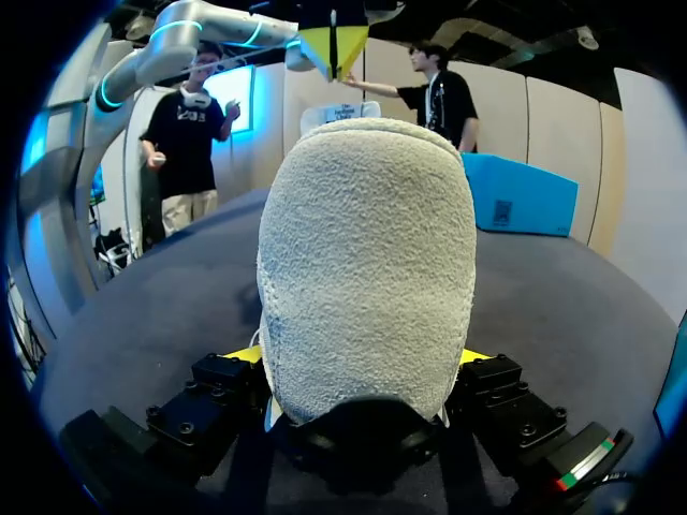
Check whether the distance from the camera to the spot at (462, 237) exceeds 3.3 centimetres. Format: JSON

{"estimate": true}

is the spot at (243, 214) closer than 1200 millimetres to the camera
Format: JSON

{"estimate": true}

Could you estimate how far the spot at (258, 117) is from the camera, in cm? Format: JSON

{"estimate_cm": 150.0}

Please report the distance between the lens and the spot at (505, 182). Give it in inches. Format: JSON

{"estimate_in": 12.8}

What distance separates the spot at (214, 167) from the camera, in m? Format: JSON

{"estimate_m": 1.535}

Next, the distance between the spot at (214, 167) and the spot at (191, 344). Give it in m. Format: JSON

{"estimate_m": 2.002}

